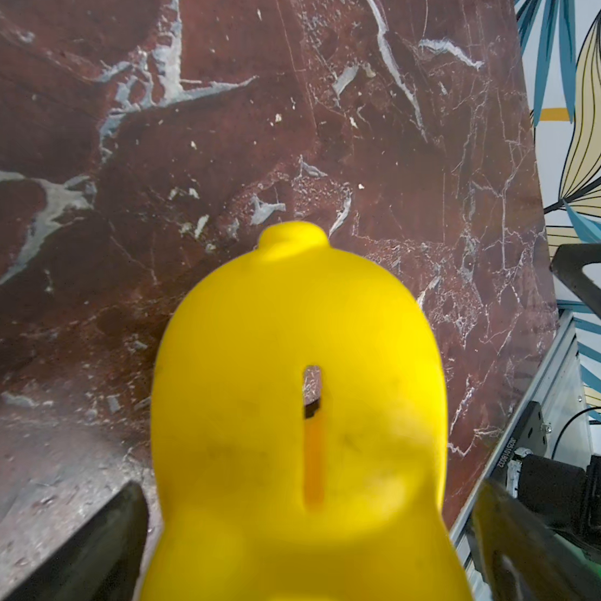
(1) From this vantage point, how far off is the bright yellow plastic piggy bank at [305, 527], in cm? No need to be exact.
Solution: 8
